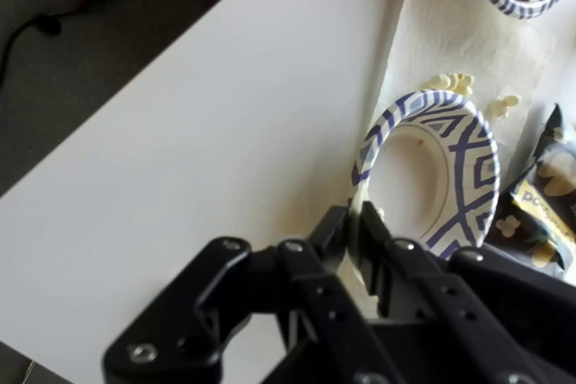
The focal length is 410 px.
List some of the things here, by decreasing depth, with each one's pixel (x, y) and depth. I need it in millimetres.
popcorn piece: [508, 226]; 363 mm
popcorn piece: [498, 108]; 362 mm
popcorn piece: [463, 87]; 330 mm
popcorn piece: [439, 82]; 318 mm

